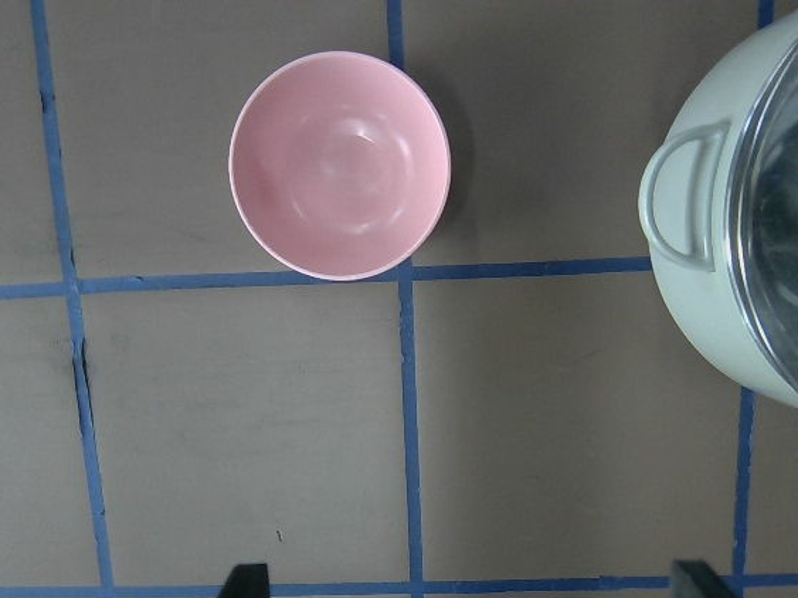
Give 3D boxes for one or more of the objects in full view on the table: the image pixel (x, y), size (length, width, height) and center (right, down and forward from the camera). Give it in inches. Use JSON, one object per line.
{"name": "pink bowl", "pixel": [339, 165], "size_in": [5.1, 5.1, 2.1], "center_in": [-1.3, -3.2, 16.9]}

